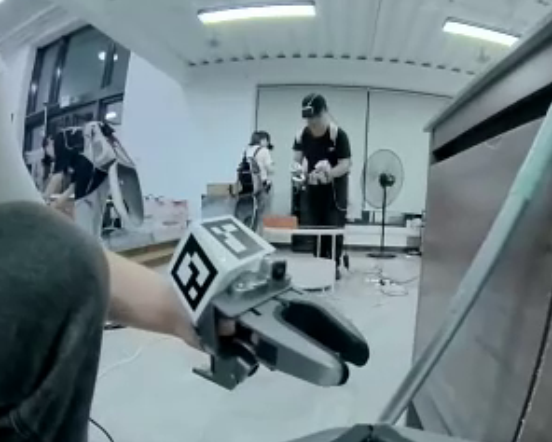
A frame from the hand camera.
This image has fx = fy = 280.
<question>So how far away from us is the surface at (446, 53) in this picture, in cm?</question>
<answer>335.4 cm</answer>
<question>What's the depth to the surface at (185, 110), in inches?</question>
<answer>193.1 in</answer>
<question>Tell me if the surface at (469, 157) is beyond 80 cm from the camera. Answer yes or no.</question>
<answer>no</answer>
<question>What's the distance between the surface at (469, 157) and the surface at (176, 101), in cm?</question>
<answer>535.4 cm</answer>
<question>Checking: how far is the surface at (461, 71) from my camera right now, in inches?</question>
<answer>146.1 in</answer>
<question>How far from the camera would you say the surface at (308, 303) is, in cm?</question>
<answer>27.3 cm</answer>
